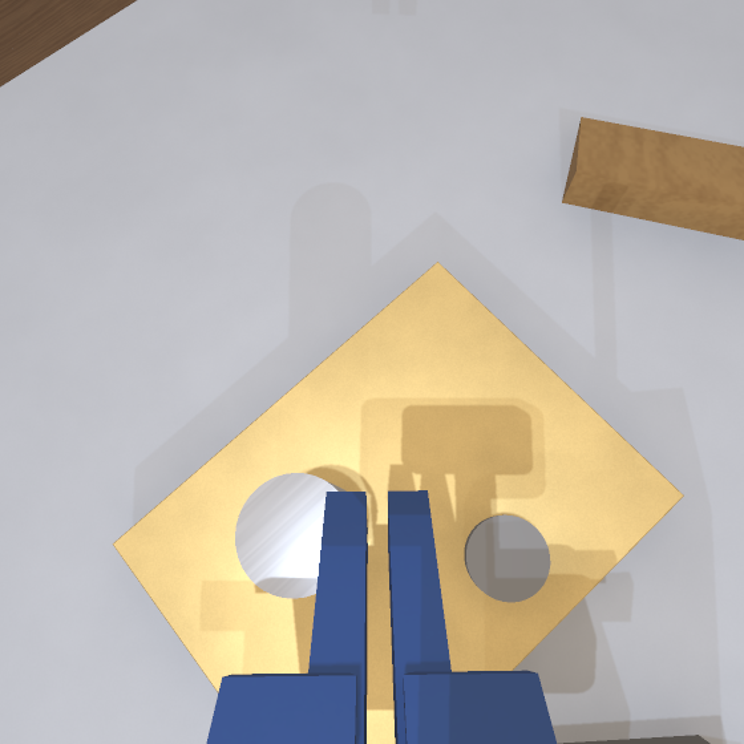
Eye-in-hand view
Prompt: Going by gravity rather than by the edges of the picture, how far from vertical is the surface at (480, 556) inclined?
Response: 90°

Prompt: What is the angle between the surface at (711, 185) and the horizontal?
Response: 26°

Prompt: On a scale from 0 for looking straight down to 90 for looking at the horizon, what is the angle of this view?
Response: 16°

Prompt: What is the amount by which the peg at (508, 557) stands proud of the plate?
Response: 0.3 inches

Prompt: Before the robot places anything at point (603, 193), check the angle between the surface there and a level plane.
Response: 90°

